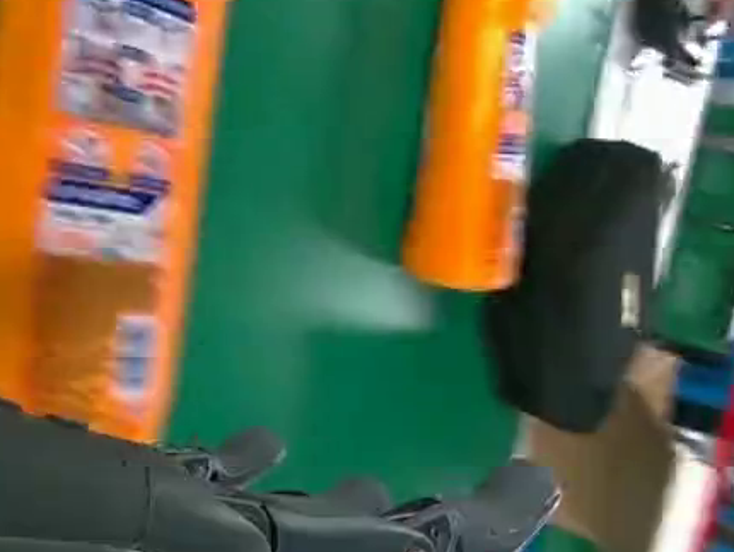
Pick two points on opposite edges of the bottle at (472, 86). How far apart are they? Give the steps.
Actual size: about 7.0 cm
Opposite edges: (435, 80), (532, 96)
Size in pixels = sqrt((532 - 435)^2 + (96 - 80)^2) = 98 px
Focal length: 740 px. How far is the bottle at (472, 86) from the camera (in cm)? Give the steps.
Distance = focal length * actual size / size in pixels = 740 * 7.0 / 98 = 52.9 cm
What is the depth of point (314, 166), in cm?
46.4
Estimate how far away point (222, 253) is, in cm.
41.7
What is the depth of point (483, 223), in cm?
52.3
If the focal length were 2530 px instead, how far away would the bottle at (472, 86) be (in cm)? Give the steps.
Distance = focal length * actual size / size in pixels = 2530 * 7.0 / 98 = 180.7 cm
